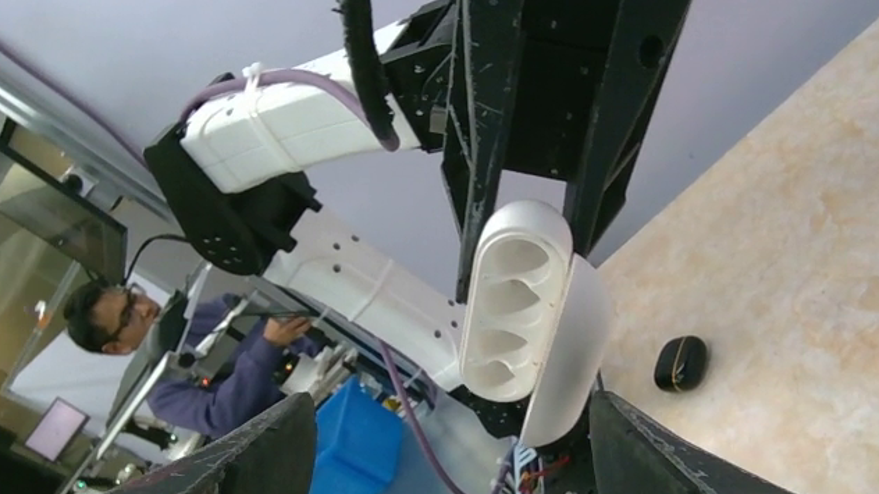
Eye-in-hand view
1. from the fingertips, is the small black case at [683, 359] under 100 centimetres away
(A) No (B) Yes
B
